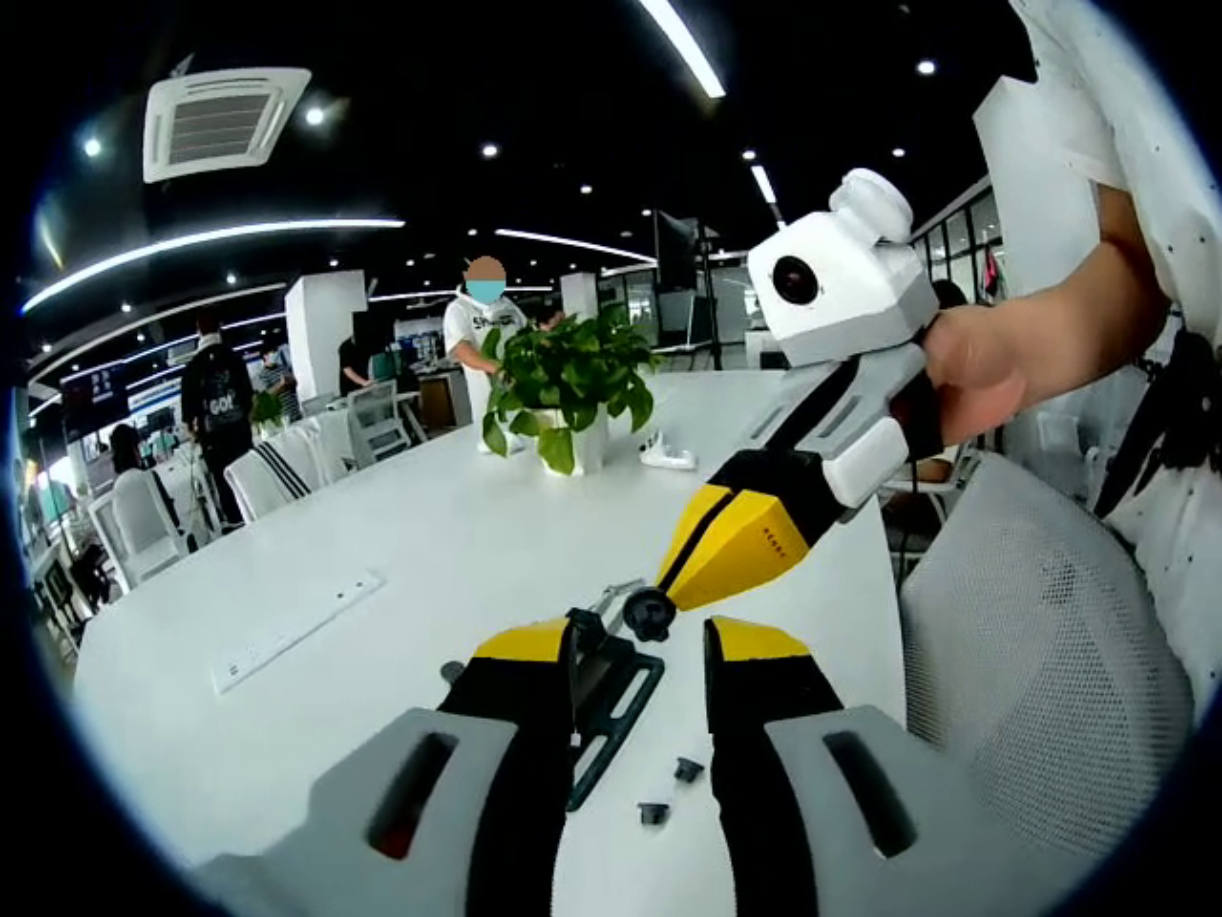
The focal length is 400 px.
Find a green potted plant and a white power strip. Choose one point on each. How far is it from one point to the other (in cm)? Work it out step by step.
Green potted plant: pixel (566, 377), depth ~ 66.0 cm
White power strip: pixel (312, 619), depth ~ 34.9 cm
Gap in the image plane ~ 43.9 cm
Depth gap = 66.0 - 34.9 = 31.1 cm
Straight-line distance = sqrt(gap in the image plane**2 + depth gap**2) = sqrt(43.9**2 + 31.1**2) = 53.8 cm
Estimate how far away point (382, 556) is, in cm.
50.2
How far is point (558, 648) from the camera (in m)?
0.088
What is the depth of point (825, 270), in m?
0.141
